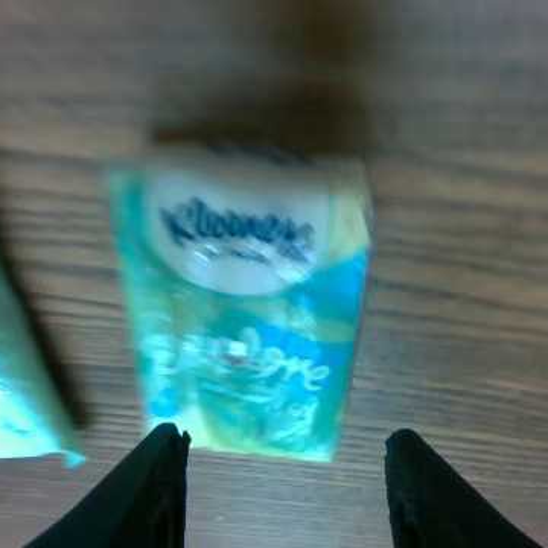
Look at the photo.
Query: How far are you from the packet at (241, 221)? Measure from the fingertips. (Unit: millimeters)
Result: 46 mm.
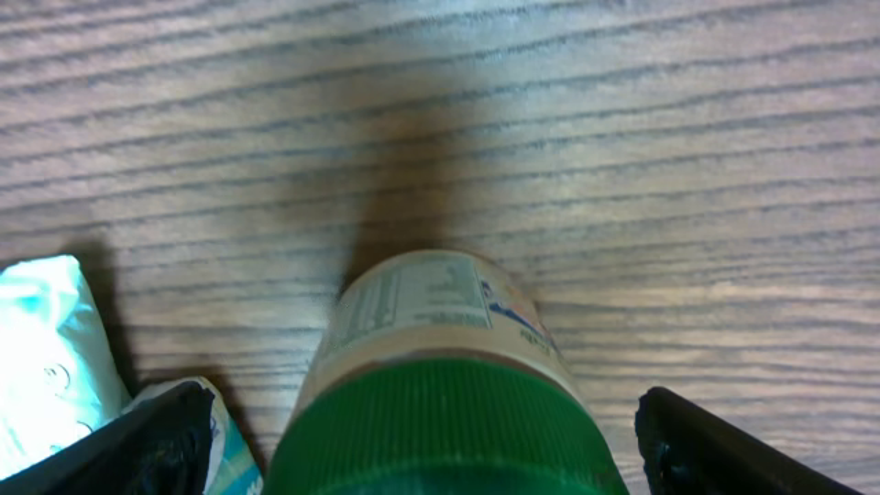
Query: How far are you from the green-lidded jar at (442, 413)? Measure from the fingertips. (Unit: millimeters)
Result: 29 mm.
